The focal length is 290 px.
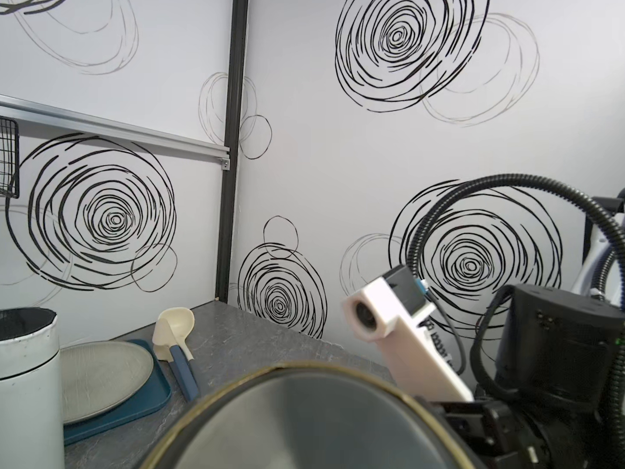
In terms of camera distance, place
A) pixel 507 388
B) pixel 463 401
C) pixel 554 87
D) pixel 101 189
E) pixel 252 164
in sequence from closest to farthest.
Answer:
pixel 463 401 < pixel 507 388 < pixel 554 87 < pixel 101 189 < pixel 252 164

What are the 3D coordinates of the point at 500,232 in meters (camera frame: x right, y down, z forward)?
(0.375, -0.003, 0.589)

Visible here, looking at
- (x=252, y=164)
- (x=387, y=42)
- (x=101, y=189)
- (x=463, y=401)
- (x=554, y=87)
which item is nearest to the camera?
(x=463, y=401)

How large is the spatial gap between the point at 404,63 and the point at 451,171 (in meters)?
0.244

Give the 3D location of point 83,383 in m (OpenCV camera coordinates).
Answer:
(-0.380, 0.231, 0.475)

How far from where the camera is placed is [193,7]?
70.9 cm

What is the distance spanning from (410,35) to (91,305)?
0.871m

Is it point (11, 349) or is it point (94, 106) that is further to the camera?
point (94, 106)

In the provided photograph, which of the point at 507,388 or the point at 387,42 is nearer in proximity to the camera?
the point at 507,388

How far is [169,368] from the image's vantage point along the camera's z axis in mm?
550

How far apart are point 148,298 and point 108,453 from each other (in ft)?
1.310

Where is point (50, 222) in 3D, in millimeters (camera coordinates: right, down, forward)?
(-489, -21, 538)

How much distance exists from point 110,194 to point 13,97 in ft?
0.695

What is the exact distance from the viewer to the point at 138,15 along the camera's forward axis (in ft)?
1.979

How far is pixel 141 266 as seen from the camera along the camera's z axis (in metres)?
0.704

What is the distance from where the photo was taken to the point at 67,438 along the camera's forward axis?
1.242 ft

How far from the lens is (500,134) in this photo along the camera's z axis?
1.892 feet

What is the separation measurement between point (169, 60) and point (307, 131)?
353 mm

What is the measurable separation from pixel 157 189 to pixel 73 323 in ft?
1.049

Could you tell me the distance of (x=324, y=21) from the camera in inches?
28.37

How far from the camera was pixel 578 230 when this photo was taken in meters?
0.535

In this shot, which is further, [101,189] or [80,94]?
[101,189]

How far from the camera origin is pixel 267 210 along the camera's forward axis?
2.777ft
